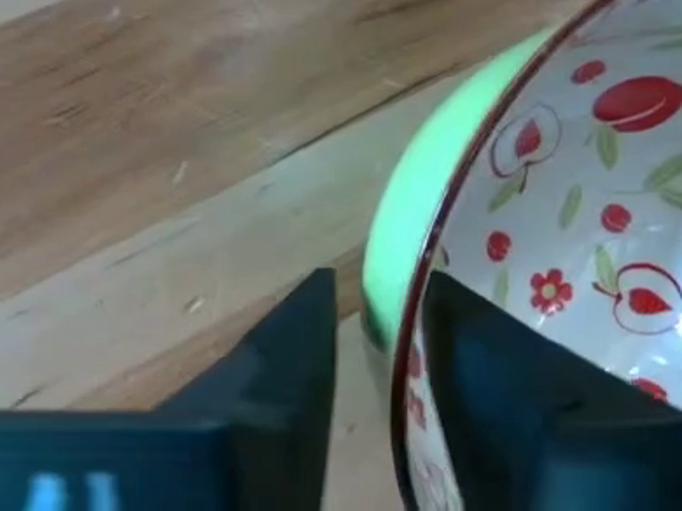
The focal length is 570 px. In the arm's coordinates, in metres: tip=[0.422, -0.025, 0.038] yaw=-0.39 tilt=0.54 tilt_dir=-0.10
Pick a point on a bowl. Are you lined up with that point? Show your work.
Bowl: pixel (625, 198)
Where the gripper would land: (324, 264)
Error right in the picture ≈ 0.068 m
Error up in the picture ≈ 0.013 m
Picture right, in the arm's axes = (cos(yaw), sin(yaw)) = (cos(-0.39), sin(-0.39)) = (0.925, -0.380)
Picture up, in the arm's axes = (-sin(yaw), cos(yaw)) = (0.380, 0.925)
Move = error right × picture right + error up × picture up = 0.068 × (0.925, -0.380) + 0.013 × (0.380, 0.925) = (0.068, -0.014) m
New position = tip + move = (0.422, -0.025) + (0.068, -0.014) = (0.490, -0.039) m
Length of the move = √(0.068² + (-0.014)²) = 0.069 m
Lined up (within 0.02 m)? 0.069 ≥ 0.02, so no
